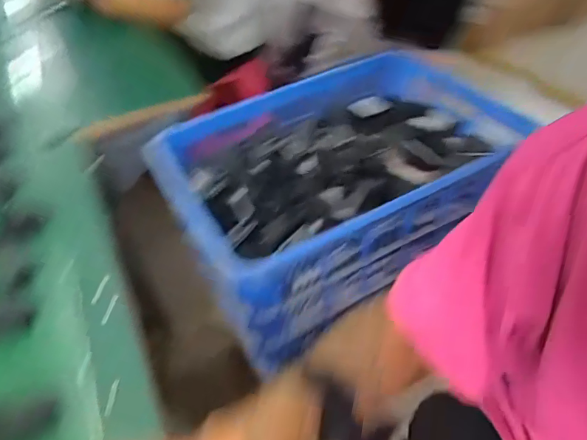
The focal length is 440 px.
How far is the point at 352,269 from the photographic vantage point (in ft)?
2.39

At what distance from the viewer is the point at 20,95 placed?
1.43 meters

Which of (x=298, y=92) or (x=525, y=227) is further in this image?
(x=298, y=92)

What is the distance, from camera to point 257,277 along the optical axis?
2.095 ft

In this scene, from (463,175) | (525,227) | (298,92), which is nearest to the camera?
(525,227)

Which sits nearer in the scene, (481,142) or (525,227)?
(525,227)

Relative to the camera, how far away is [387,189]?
2.410 ft

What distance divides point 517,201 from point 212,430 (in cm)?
25.5

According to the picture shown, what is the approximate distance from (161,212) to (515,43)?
2.01 metres

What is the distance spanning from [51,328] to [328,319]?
432 mm

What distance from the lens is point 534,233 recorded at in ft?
0.90

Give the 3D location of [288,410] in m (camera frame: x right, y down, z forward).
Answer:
(-0.004, 0.137, 0.317)

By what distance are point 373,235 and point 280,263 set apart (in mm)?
162

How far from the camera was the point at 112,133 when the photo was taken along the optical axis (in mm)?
810

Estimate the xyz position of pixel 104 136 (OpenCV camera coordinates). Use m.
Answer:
(-0.339, -0.150, 0.805)

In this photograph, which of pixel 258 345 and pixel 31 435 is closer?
pixel 31 435

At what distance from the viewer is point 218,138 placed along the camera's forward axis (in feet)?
2.89

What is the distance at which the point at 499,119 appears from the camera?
33.44 inches

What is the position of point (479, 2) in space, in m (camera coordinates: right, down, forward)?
(0.907, -1.059, 2.158)

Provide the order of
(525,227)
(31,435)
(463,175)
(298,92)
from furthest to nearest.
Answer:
1. (298,92)
2. (463,175)
3. (31,435)
4. (525,227)

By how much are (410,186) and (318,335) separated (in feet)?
0.97

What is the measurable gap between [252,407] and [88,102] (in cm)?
140.9

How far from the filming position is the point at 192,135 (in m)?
0.86
